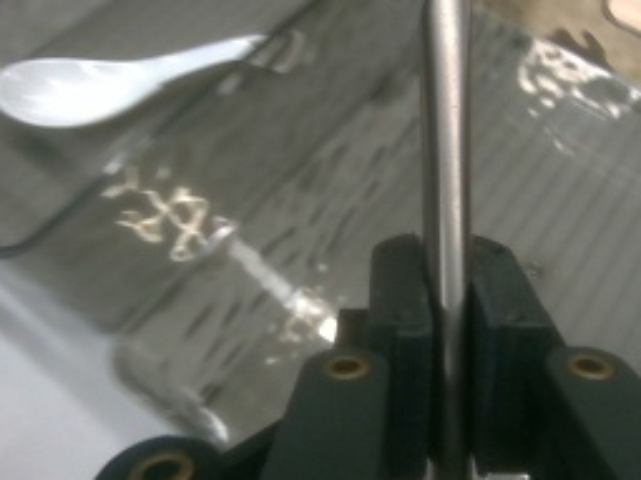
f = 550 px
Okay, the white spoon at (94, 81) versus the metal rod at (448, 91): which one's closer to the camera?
The metal rod
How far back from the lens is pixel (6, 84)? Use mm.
About 254 mm
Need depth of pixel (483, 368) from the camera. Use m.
About 0.074 m
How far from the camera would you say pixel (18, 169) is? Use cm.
About 26.4 cm
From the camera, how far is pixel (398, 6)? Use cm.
About 25.3 cm
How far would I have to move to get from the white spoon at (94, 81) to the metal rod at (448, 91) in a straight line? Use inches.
About 9.0 in
